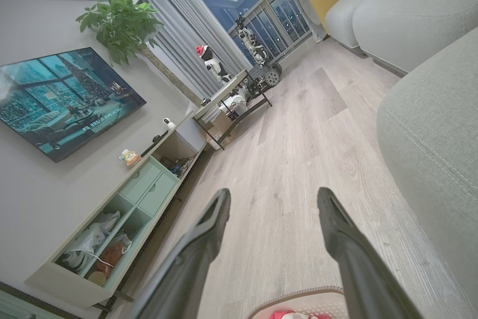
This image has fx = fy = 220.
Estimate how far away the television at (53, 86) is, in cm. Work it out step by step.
Real size ≈ 80.7 cm
Edge pixels: (35, 58), (89, 140)
Apparent size = √((89 − 35)² + (140 − 58)²) = 98 px
Depth = focal length × real size ÷ apparent size = 220 × 80.7 ÷ 98 = 181.2 cm
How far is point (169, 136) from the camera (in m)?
2.166
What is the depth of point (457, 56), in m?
0.355
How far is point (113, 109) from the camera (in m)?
2.062
